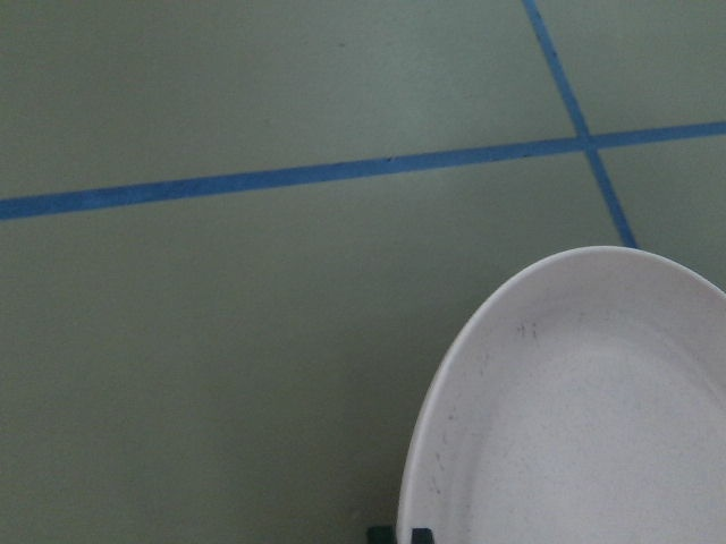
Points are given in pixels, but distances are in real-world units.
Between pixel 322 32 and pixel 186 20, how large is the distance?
74 millimetres

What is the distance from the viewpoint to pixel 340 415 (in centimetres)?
22.9

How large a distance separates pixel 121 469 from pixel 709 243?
0.34m

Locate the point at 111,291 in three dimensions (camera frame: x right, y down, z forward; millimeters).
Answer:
(-106, 7, 223)

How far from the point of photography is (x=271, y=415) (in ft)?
0.73

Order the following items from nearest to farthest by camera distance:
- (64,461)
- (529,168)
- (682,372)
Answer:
1. (64,461)
2. (682,372)
3. (529,168)

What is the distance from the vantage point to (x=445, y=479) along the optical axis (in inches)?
7.44

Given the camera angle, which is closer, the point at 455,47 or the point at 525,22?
the point at 455,47

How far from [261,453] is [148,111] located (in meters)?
0.17

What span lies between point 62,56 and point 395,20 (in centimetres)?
18.5

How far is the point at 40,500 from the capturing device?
0.19 metres

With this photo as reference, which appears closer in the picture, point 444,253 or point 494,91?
point 444,253

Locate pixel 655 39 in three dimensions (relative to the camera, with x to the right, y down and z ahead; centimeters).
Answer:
(21.2, -17.2, 38.3)

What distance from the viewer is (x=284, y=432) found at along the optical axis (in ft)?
0.73

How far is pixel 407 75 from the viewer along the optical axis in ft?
1.01

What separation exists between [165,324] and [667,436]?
23.1 centimetres

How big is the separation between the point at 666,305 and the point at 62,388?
0.856 feet

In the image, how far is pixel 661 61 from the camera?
0.38 metres

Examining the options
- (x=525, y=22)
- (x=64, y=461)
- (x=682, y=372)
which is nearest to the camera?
(x=64, y=461)

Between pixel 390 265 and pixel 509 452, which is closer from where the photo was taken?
pixel 509 452

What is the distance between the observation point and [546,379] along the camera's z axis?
0.23 meters

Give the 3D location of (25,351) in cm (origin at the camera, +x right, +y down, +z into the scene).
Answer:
(-13.3, 3.0, 20.7)

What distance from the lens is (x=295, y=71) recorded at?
0.29m
